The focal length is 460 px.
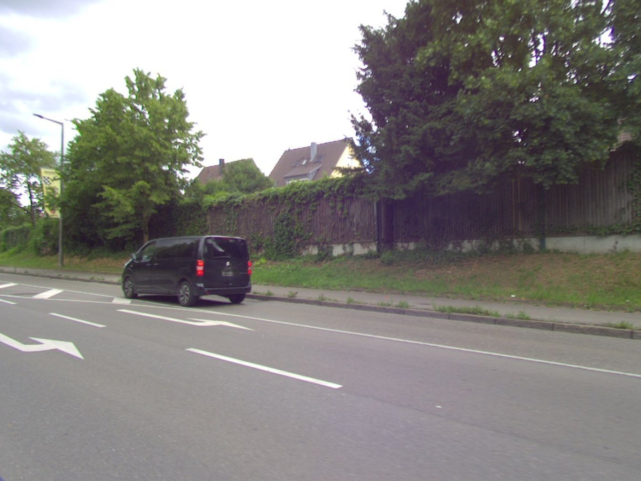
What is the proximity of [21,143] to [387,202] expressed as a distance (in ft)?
143

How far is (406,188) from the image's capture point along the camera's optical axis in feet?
51.8

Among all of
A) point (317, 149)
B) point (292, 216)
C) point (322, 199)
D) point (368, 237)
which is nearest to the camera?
point (368, 237)

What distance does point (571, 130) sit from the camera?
11304 millimetres

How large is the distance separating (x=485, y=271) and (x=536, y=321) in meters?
5.42

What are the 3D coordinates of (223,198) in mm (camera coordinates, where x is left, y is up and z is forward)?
(5558, 2368, 26971)

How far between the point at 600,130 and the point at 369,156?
8020 millimetres

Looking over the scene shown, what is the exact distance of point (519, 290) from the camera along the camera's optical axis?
12.5m

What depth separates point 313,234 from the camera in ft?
67.4

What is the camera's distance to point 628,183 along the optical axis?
13.0 meters

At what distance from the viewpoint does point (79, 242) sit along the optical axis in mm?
38338

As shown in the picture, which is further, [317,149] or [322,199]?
[317,149]

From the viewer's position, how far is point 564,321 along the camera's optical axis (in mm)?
8780

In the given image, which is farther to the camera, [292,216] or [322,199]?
[292,216]

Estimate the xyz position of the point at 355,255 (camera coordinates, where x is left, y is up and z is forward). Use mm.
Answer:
(-1484, -583, 18815)

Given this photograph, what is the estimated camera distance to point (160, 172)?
27.6 m

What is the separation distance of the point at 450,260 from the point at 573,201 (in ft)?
14.0

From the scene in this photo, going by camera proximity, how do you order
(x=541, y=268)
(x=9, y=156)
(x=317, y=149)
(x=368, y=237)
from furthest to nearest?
1. (x=317, y=149)
2. (x=9, y=156)
3. (x=368, y=237)
4. (x=541, y=268)

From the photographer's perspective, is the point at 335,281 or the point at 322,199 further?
the point at 322,199

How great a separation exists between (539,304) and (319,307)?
5.79 metres

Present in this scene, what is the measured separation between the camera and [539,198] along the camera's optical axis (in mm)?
14764

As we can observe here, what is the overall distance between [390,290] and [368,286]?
39.0 inches

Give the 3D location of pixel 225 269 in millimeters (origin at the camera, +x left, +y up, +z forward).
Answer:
(2326, -680, 11451)
